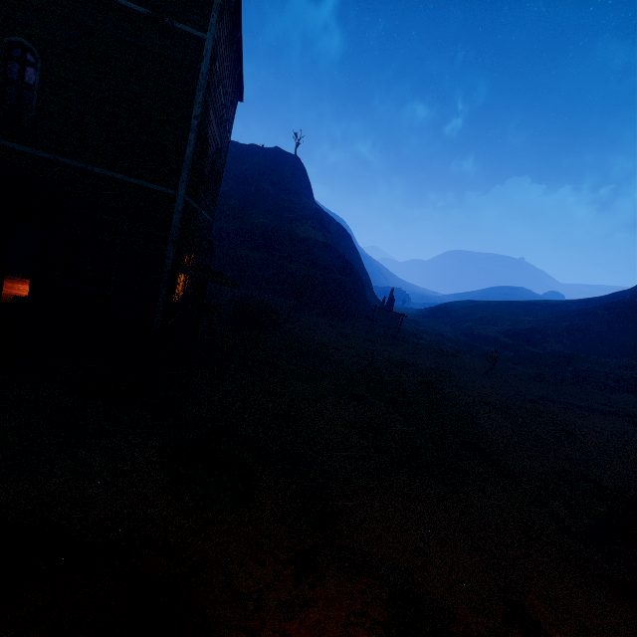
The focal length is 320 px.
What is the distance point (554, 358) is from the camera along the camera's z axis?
29.3m

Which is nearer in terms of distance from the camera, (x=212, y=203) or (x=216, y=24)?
(x=216, y=24)

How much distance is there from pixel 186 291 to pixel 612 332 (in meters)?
39.9

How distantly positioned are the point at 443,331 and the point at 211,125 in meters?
40.4

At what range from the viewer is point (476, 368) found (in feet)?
75.3

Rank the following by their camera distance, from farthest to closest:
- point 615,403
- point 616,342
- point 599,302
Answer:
point 599,302, point 616,342, point 615,403

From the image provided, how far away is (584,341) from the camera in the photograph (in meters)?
32.8

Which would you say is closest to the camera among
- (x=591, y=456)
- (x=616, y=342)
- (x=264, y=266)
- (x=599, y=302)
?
(x=591, y=456)

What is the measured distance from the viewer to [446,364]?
21.5 m

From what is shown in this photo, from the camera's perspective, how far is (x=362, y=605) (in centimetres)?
414

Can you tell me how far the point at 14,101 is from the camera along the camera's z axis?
12.6m

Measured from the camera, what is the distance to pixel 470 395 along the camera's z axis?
15.4 meters

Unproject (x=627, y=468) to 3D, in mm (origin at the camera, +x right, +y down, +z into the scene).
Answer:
(11106, 5383, 11445)

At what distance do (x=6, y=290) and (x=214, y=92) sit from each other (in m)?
8.84

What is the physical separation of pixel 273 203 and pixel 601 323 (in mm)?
39078

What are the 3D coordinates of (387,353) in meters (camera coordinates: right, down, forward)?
(4.34, 2.22, 19.97)

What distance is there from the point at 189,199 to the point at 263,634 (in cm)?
1002

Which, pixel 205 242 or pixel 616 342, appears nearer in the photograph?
pixel 205 242

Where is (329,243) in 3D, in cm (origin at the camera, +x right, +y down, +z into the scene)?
(130, -852, 3609)

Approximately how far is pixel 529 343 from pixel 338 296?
22.5m

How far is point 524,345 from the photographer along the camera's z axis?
3325cm

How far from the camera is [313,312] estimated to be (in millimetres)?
27047

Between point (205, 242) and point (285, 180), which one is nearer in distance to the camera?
point (205, 242)
